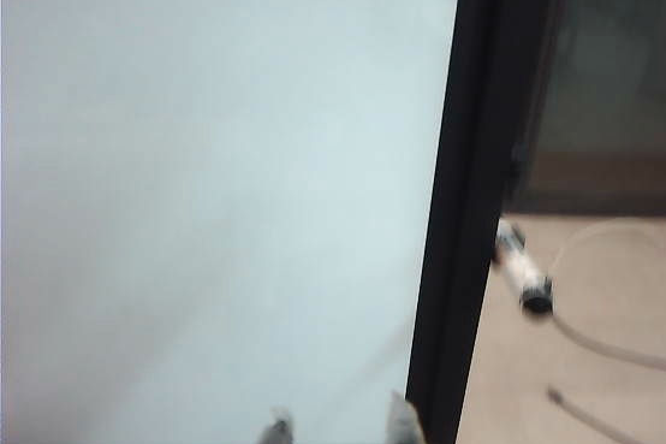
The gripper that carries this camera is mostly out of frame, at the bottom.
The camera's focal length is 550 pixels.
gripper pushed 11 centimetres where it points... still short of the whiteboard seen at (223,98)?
yep
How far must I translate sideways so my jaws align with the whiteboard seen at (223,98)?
It comes to 7.6 centimetres left.
